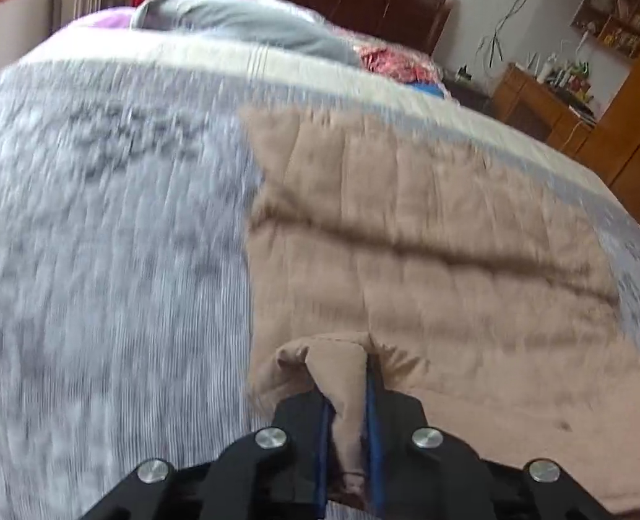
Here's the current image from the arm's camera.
Query: The spot at (62, 117) or the spot at (61, 429), which one's closer?
Options: the spot at (61, 429) | the spot at (62, 117)
Result: the spot at (61, 429)
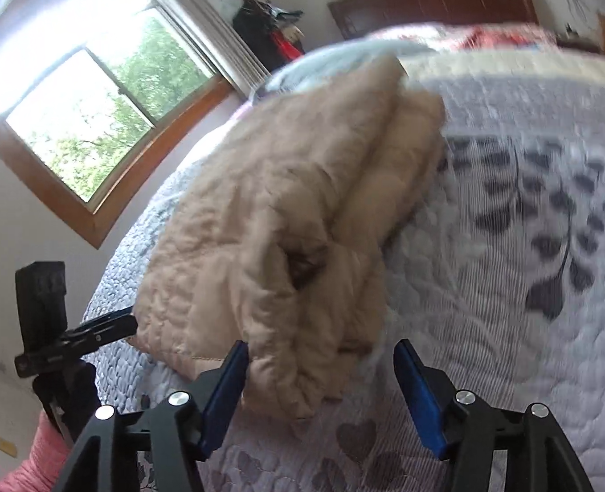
Query: The spot at (425, 432) or the spot at (184, 99), which one's closer?
Options: the spot at (425, 432) | the spot at (184, 99)
Result: the spot at (425, 432)
